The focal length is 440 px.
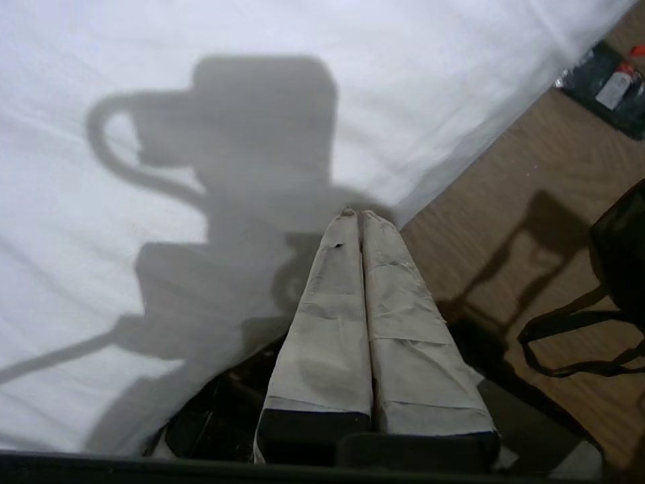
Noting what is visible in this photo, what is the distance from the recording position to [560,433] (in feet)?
1.81

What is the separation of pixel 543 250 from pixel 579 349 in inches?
8.18

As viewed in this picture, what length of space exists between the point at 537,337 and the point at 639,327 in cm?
18.4

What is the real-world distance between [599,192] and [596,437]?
1.566ft

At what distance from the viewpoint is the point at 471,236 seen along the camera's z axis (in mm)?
748

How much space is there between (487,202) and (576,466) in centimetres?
39.9

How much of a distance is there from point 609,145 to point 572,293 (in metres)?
0.26

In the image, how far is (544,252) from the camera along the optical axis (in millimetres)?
751

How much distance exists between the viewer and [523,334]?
2.567 feet

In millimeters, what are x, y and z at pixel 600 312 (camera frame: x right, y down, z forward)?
(483, 124, 759)

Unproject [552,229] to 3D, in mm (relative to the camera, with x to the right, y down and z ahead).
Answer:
(388, -21, 740)

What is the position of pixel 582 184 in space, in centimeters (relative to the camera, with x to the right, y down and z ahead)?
(42.6, -9.4, 72.0)

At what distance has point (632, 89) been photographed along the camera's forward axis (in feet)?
2.21

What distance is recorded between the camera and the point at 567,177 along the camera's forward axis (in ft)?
2.35

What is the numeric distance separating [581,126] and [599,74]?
0.254 feet

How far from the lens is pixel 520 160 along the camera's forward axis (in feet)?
2.34

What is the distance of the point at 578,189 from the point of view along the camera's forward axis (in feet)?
2.37

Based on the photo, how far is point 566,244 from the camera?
0.75m
